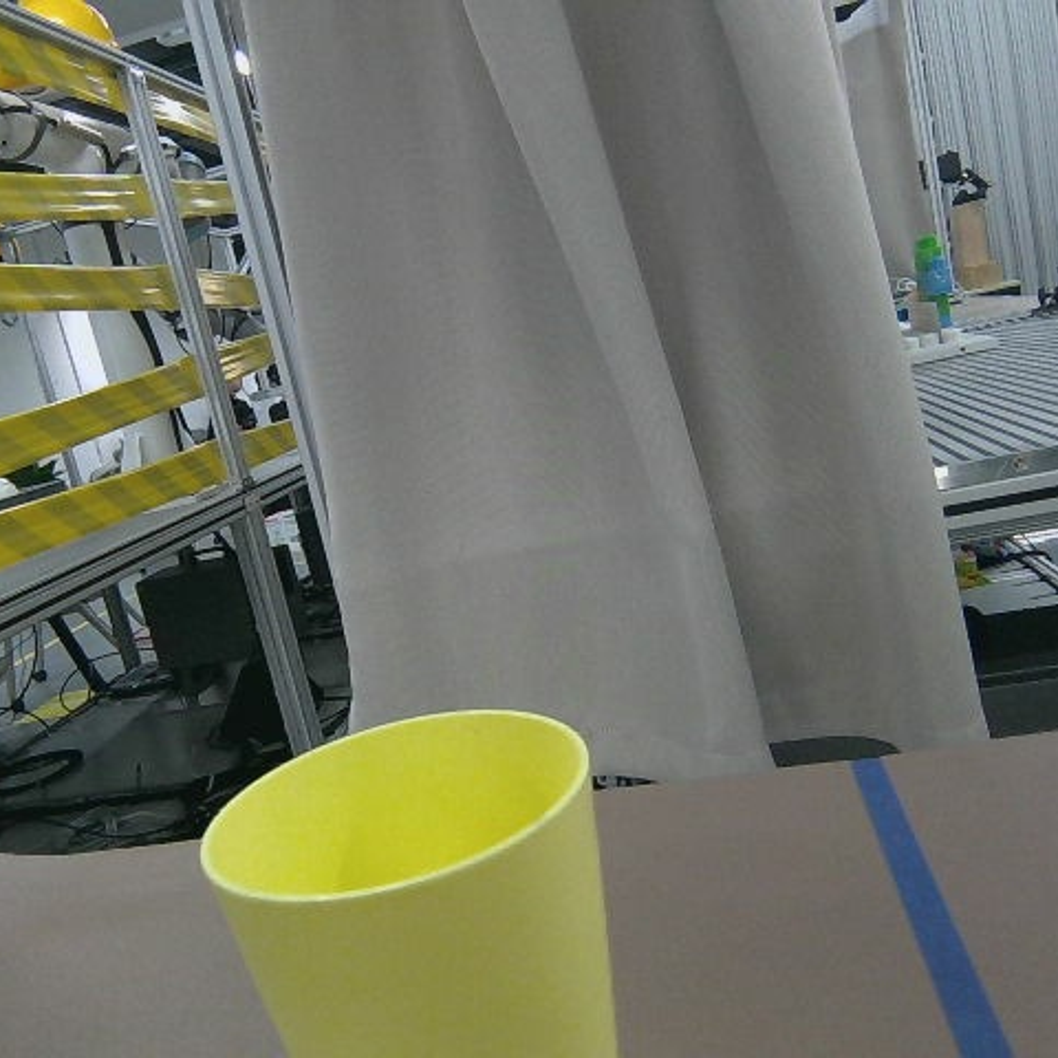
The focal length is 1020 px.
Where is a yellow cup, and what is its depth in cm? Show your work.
Pixel: (452, 913)
Edges: (226, 913), (597, 878)
Span in the image = √((597 - 226)² + (913 - 878)²) = 373 px
Physical span ≈ 6.4 cm
Depth = focal length · physical span / span in the image = 1020 · 6.4 / 373 = 17.5 cm
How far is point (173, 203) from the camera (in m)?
2.103
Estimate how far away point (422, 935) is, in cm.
16.4
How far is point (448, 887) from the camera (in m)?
0.164
